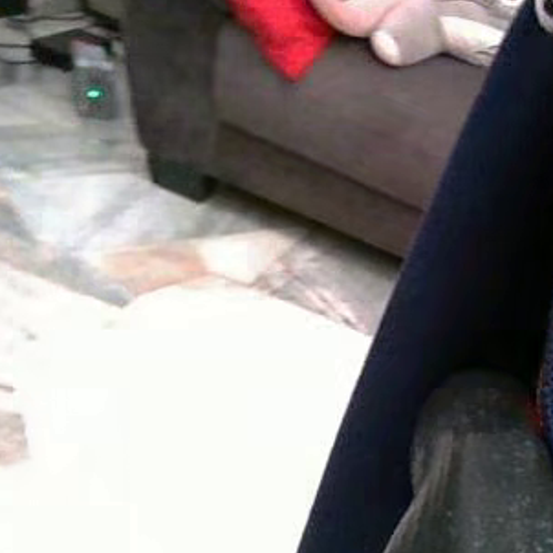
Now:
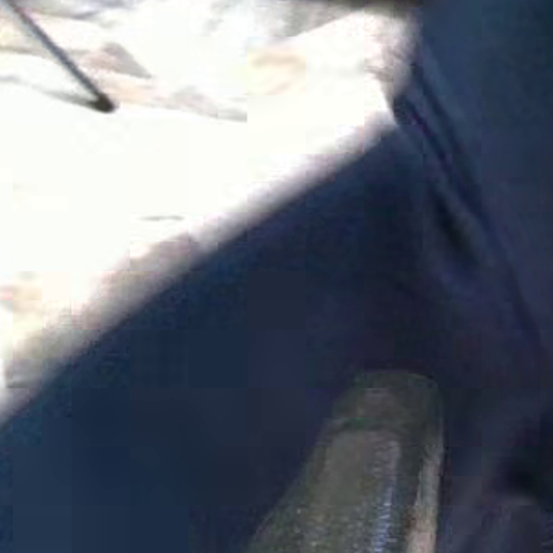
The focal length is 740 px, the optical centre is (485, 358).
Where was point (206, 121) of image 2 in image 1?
[76, 296]
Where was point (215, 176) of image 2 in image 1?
[67, 353]
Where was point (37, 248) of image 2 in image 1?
out of view
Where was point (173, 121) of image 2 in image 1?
[39, 289]
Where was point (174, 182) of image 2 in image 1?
[18, 350]
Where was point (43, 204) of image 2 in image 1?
out of view
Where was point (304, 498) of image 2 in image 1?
on the gripper
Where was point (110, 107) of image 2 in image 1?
out of view
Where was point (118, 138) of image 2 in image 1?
out of view
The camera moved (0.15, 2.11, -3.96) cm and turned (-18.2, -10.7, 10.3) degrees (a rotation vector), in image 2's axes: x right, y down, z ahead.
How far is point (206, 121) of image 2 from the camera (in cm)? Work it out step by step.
Same point in image 1: (76, 296)
Lens distortion: small
With the camera's turn undone = (76, 296) rotated by (18.2, 10.7, -10.3) degrees = (197, 125)
Disparity in x = 197 − 206 = -9 px, too small to triangulate
Depth by eye ≈ 118.2 cm
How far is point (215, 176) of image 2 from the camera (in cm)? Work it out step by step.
Same point in image 1: (67, 353)
Lens distortion: small
With the camera's turn undone = (67, 353) rotated by (18.2, 10.7, -10.3) degrees = (207, 182)
Disparity in x = 207 − 215 = -8 px, too small to triangulate
Depth by eye ≈ 111.3 cm
